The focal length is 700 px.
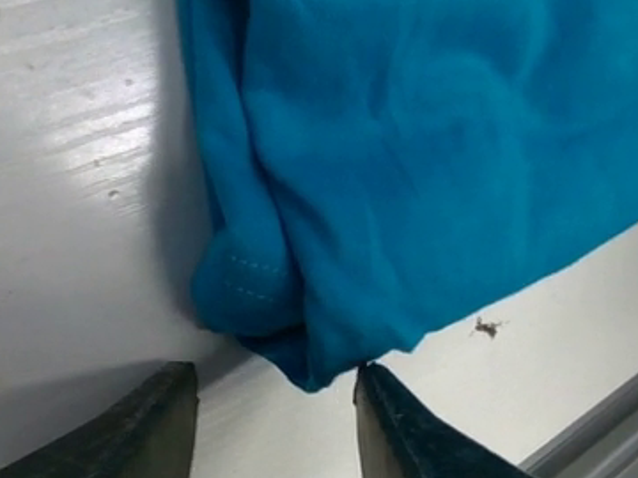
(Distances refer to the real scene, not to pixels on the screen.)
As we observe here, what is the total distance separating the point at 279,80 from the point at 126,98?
0.088ft

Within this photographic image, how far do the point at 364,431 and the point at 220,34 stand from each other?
0.075 metres

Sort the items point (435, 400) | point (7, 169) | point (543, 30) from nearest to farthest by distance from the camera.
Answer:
point (7, 169), point (543, 30), point (435, 400)

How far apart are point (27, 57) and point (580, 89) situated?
0.116 metres

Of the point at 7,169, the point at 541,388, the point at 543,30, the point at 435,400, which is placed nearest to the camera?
the point at 7,169

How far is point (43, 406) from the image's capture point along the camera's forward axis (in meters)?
0.130

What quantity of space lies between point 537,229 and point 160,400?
0.092 m

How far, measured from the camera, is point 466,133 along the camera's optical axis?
0.143m

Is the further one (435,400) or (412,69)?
(435,400)

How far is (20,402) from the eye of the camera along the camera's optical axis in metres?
0.127

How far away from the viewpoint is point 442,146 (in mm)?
141

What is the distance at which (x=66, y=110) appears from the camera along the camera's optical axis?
0.118 metres

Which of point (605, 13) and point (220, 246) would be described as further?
point (605, 13)

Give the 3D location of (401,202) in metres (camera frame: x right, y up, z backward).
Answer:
(0.016, 0.007, -0.137)

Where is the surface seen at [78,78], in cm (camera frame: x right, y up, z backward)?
(-4.0, 2.7, -11.7)

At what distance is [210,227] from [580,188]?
8.6 centimetres

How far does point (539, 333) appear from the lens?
230 millimetres

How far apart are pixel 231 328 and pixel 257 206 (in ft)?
0.094

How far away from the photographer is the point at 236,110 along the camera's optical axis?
125 mm

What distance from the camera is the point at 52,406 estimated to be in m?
0.131

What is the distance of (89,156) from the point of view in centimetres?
12.2

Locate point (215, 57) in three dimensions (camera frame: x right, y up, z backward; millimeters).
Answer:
(-18, 31, -122)

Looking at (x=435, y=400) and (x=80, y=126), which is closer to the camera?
(x=80, y=126)
